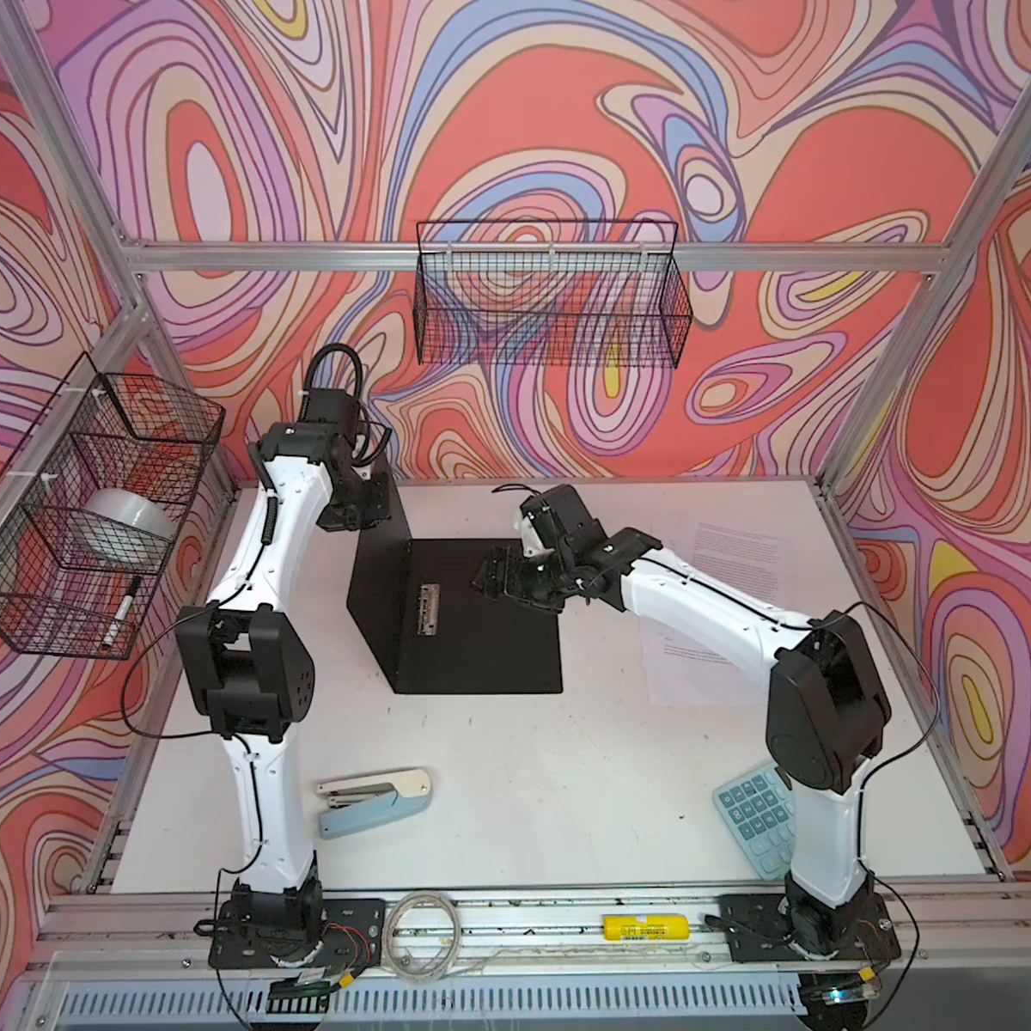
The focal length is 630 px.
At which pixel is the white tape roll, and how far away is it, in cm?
(136, 528), 71.3 cm
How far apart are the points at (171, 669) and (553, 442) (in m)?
0.784
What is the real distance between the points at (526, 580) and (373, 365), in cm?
52.8
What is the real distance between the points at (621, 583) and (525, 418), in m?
0.602
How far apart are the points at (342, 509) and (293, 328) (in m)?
0.414
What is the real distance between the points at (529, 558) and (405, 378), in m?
0.477
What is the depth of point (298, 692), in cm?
57.8
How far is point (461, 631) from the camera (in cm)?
102.0
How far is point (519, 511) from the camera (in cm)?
77.1
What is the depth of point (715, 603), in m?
0.578
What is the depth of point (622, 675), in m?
0.973
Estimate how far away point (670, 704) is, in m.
0.938
